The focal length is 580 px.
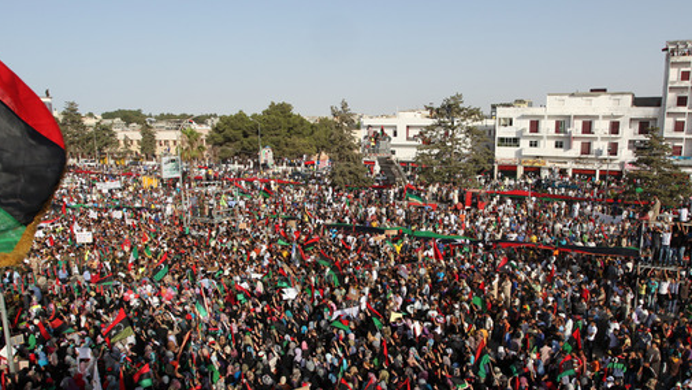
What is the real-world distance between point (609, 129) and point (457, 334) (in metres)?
41.3

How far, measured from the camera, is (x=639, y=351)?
11.1 m

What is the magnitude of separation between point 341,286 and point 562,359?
24.5ft

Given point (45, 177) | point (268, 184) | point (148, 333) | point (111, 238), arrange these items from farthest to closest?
point (268, 184)
point (111, 238)
point (148, 333)
point (45, 177)

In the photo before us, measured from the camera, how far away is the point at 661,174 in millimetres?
30188

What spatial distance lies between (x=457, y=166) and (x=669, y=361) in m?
29.6

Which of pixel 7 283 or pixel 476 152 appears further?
pixel 476 152

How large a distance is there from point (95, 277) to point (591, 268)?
1507cm

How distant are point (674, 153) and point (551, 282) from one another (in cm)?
3447

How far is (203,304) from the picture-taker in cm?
1418

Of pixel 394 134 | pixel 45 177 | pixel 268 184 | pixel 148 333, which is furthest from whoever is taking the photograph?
pixel 394 134

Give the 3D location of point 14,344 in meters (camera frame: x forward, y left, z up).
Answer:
(12.72, 7.15, -3.23)

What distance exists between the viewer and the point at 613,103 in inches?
1860

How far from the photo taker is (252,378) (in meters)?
10.4

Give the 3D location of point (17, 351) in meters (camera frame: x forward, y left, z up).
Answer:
(12.12, 6.76, -3.22)

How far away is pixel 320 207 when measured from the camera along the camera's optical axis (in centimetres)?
3189

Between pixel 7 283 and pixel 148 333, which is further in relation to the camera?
pixel 7 283

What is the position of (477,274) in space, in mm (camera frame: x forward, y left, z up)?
(16521, -3839, -2305)

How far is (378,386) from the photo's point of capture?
30.3 ft

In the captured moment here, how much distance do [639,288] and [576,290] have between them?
6.28 feet

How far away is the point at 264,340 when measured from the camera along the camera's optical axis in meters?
12.7

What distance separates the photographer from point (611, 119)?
4728 cm

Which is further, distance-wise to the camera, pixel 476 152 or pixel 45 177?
pixel 476 152
